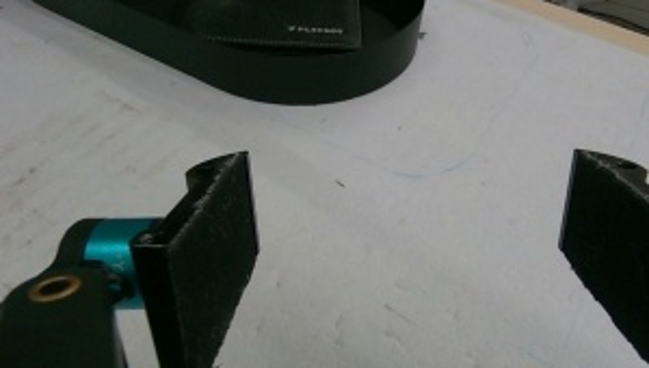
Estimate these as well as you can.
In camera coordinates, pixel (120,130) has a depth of 242 millimeters.
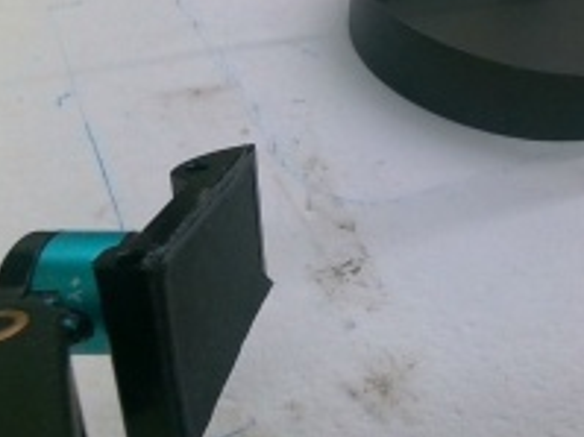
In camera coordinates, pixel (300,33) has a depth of 279 millimeters.
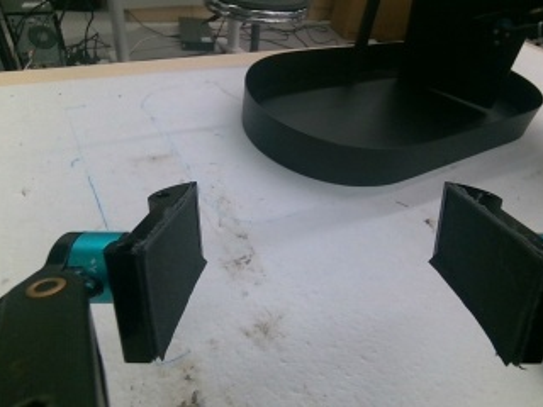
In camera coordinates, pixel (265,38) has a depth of 2285 millimeters.
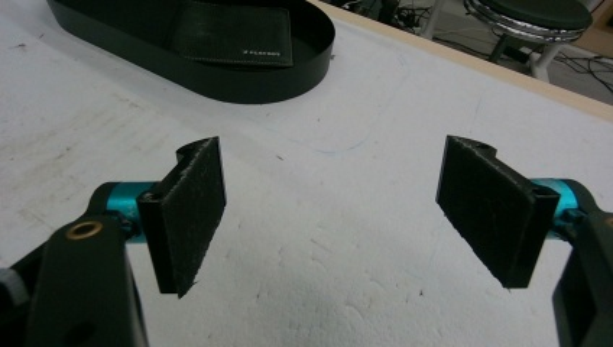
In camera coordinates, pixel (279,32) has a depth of 296 millimeters.
